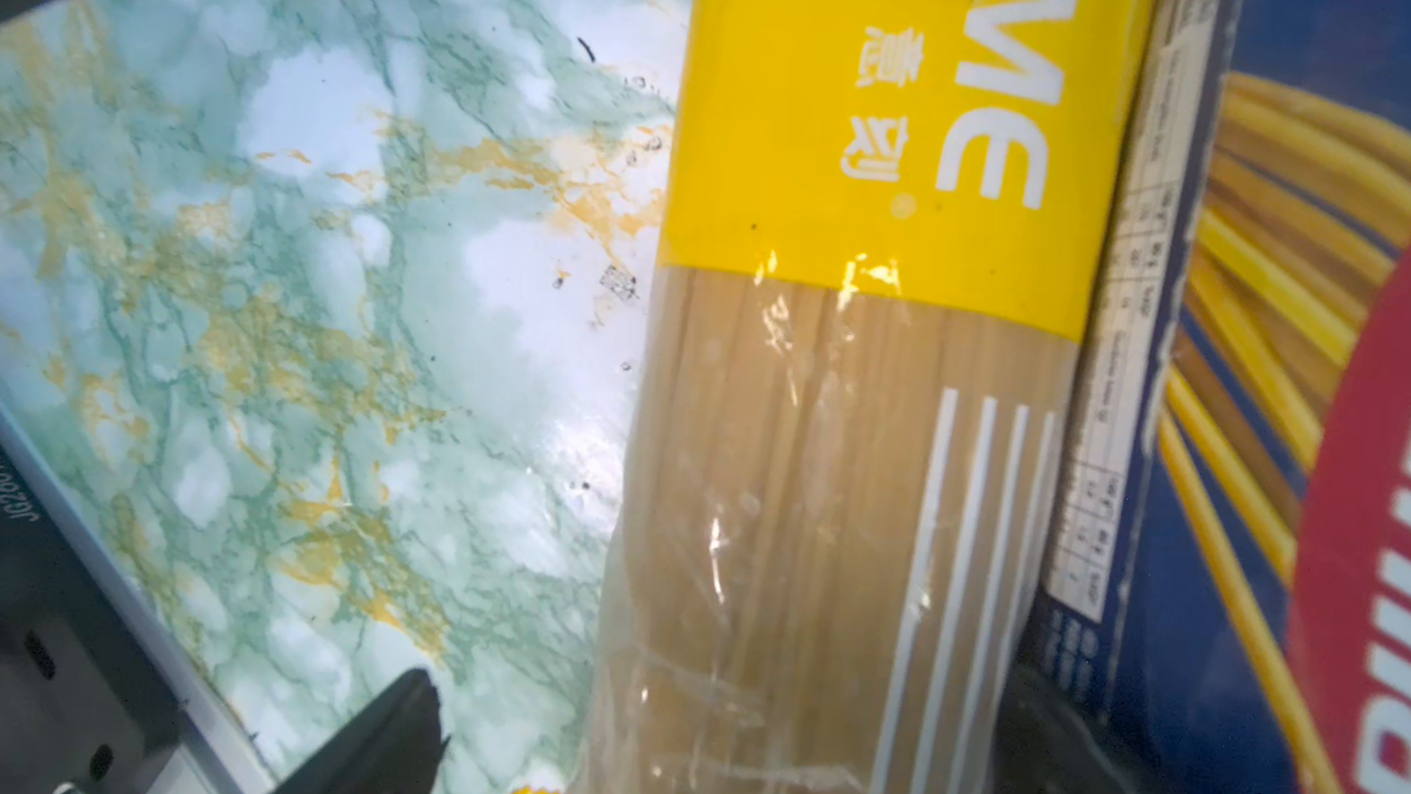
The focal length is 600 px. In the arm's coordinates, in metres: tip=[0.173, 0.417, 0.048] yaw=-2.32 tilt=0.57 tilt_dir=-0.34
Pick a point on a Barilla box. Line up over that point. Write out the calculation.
Barilla box: at (1285, 612)
Where the gripper would land: (713, 699)
Gap right in the picture: about 0.073 m
Gap up in the picture: about 0.020 m
Picture right, in the arm's axes = (cos(yaw), sin(yaw)) = (cos(-2.32), sin(-2.32)) = (-0.681, -0.732)
Picture up, in the arm's axes = (-sin(yaw), cos(yaw)) = (0.732, -0.681)
Move = gap right * picture right + gap up * picture up = 0.073 * (-0.681, -0.732) + 0.020 * (0.732, -0.681) = (-0.035, -0.067) m
Target = tip + move = (0.173, 0.417) + (-0.035, -0.067) = (0.138, 0.350) m
Length of the move = sqrt((-0.035)^2 + (-0.067)^2) = 0.076 m
Lined up before the move (within 0.02 m)? 0.076 >= 0.02, so no
